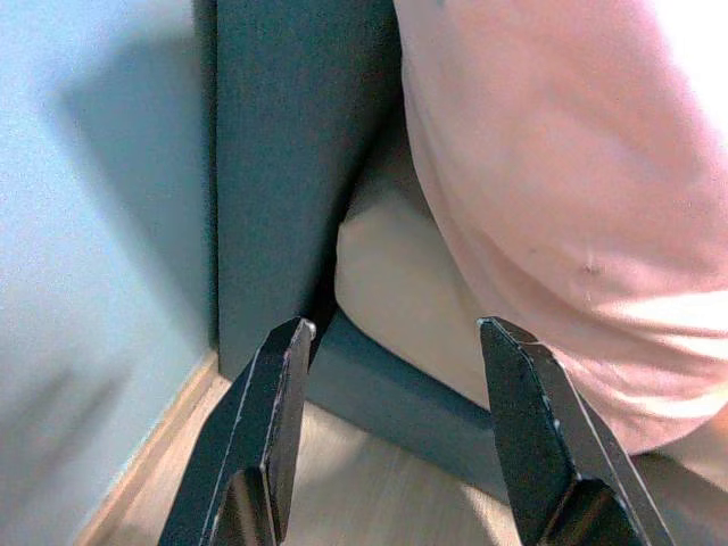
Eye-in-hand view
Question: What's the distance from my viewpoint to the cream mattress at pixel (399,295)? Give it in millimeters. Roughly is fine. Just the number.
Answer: 370

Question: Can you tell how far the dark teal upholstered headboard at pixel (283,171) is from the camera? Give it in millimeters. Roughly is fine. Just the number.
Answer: 304

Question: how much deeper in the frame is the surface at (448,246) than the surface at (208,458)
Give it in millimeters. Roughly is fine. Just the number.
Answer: 233

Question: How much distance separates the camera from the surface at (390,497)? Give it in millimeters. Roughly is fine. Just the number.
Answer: 632

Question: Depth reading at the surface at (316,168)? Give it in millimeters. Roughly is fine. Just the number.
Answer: 302

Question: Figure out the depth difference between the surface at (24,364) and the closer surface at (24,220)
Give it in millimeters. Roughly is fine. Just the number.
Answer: 48

